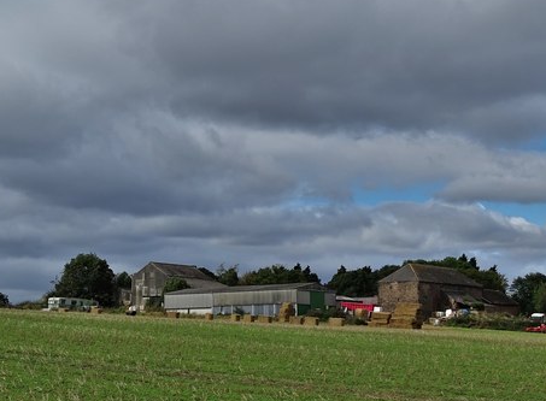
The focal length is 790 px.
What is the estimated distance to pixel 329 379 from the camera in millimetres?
25166

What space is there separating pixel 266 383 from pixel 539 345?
37.9 meters

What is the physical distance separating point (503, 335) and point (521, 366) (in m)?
40.1

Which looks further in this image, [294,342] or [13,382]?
[294,342]

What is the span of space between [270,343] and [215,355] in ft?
32.2

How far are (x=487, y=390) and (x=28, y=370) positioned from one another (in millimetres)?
13877

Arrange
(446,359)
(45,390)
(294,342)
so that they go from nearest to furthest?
(45,390) < (446,359) < (294,342)

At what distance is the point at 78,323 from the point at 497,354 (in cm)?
2911

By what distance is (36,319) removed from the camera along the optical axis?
5813 cm

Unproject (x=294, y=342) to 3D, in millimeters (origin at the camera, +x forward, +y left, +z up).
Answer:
(43809, -1205, -7895)

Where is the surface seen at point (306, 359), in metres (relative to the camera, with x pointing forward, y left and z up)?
(32.23, -1.38, -6.50)

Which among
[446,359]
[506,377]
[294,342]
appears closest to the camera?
[506,377]

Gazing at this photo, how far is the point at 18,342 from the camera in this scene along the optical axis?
108ft

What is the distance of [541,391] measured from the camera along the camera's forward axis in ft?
83.3

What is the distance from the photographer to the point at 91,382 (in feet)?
68.8

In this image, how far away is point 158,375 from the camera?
78.6 ft

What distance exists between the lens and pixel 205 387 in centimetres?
2142

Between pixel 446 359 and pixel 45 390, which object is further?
pixel 446 359

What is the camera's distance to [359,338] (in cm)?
5147

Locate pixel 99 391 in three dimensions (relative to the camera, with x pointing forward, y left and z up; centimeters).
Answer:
(1925, 422, -466)

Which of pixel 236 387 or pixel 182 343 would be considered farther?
pixel 182 343

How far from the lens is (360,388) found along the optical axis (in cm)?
2330

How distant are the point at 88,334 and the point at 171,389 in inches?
832
